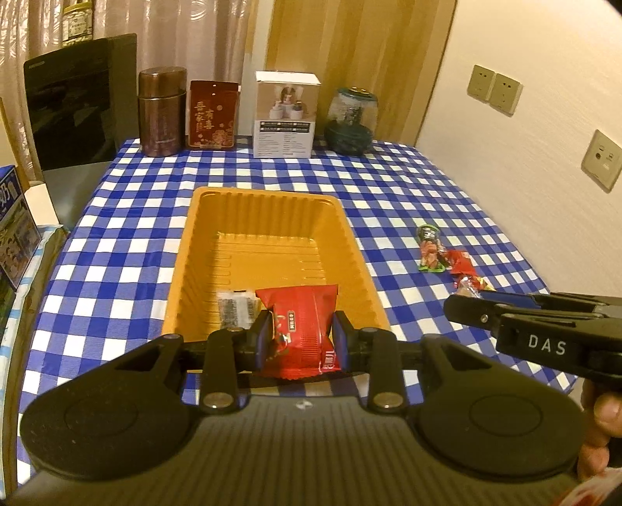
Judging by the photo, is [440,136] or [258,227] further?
[440,136]

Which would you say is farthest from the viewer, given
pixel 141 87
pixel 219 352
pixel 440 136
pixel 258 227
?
pixel 440 136

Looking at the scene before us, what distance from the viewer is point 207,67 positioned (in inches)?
48.78

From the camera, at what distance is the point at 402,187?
0.642 m

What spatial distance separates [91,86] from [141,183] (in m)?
0.418

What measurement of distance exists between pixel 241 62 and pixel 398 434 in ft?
5.268

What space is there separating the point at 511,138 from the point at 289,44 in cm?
57.9

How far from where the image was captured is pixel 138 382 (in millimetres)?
61

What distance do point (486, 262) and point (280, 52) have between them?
66.2 centimetres

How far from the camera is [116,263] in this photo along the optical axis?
0.347 meters

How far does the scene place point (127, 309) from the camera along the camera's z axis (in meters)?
0.300

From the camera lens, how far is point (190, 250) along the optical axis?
1.014ft

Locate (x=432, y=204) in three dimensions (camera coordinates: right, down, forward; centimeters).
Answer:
(29.5, -9.4, 60.6)

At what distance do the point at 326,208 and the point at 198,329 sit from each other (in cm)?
25.7

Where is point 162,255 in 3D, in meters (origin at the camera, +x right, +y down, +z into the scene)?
(-0.197, 0.013, 0.376)

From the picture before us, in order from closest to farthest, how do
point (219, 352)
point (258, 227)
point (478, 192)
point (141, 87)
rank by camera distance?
1. point (219, 352)
2. point (258, 227)
3. point (141, 87)
4. point (478, 192)

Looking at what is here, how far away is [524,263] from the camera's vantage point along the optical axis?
1.636 ft

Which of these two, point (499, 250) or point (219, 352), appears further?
point (499, 250)

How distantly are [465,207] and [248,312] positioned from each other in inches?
22.87

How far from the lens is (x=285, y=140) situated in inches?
24.63

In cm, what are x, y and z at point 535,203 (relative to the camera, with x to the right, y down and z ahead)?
(50.9, -9.2, 47.6)

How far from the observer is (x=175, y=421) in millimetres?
50

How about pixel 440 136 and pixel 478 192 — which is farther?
pixel 440 136
